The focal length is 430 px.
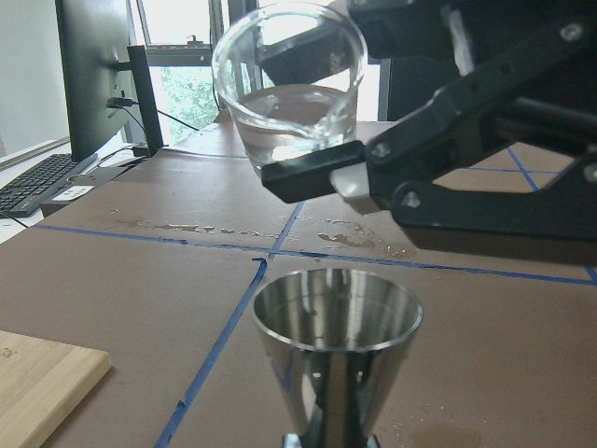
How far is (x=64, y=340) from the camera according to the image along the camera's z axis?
0.44 metres

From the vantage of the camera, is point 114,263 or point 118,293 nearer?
point 118,293

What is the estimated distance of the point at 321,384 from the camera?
18.2cm

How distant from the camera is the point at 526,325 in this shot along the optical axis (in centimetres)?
44.4

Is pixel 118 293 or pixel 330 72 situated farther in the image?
pixel 118 293

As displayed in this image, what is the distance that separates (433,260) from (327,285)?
1.174ft

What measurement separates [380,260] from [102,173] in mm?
742

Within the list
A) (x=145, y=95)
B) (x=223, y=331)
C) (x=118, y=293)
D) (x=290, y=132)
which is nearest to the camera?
(x=290, y=132)

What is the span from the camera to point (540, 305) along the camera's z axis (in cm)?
47.2

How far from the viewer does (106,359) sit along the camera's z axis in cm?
39.6

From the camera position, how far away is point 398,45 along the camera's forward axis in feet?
0.55

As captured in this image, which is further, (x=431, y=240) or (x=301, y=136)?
(x=301, y=136)

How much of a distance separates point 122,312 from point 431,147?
43.7cm

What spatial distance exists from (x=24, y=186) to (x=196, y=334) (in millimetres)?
889

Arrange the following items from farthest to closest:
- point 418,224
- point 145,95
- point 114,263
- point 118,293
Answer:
point 145,95
point 114,263
point 118,293
point 418,224

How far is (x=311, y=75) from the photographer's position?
154 millimetres

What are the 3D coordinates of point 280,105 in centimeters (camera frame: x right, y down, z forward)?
(-0.7, -4.3, 15.5)

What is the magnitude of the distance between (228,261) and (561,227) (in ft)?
1.62

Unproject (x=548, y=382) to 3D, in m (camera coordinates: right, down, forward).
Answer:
(0.217, 0.135, 0.375)

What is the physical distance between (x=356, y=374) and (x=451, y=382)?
9.46 inches

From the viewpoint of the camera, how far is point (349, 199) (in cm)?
14.0

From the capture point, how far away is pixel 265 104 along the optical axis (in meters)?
0.15

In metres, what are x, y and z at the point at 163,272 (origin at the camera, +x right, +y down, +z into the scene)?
(-0.173, 0.058, 0.553)
